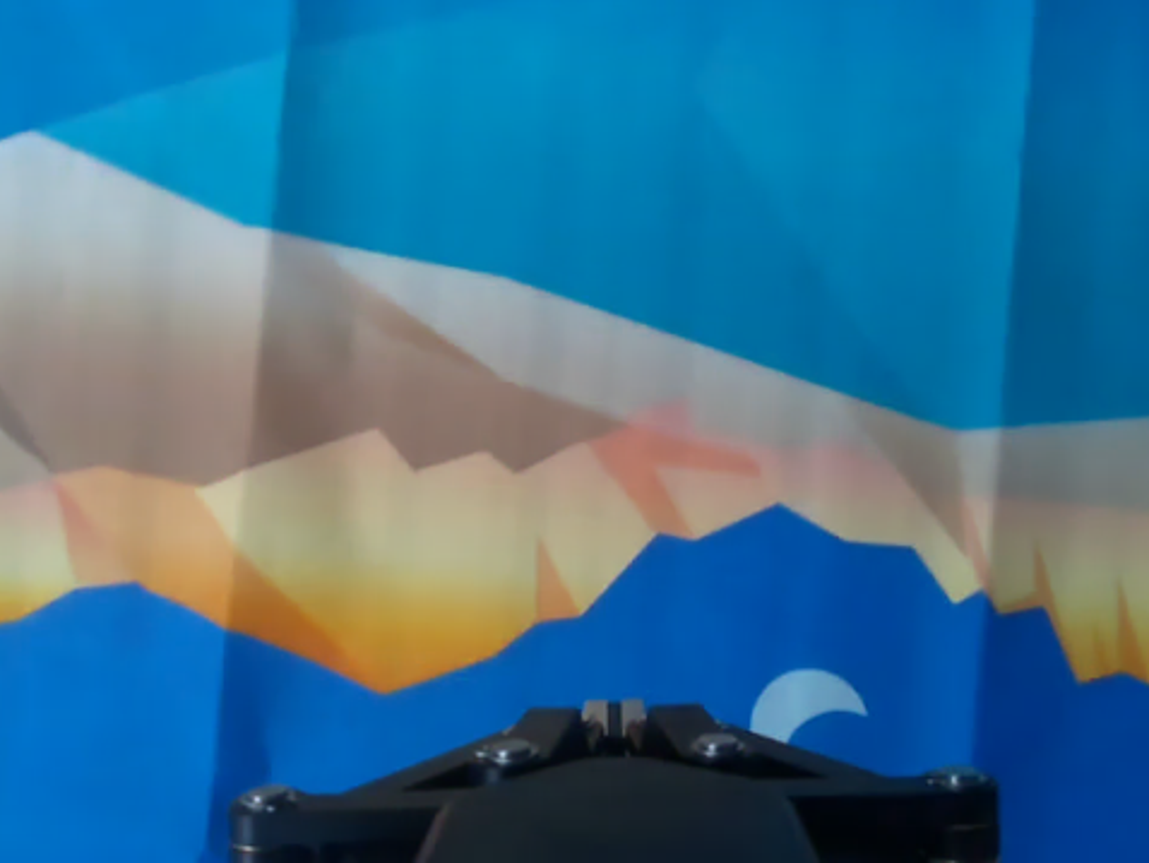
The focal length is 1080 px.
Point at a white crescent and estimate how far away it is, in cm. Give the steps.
Location: (806, 693)
Edge pixels: (750, 719), (852, 685)
Apparent size = sqrt((852 - 750)**2 + (719 - 685)**2) = 108 px
True size ~ 3.4 cm
Depth = focal length * true size / apparent size = 1080 * 3.4 / 108 = 34.0 cm
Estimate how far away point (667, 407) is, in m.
0.338
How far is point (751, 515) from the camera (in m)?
0.338
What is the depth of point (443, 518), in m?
0.339
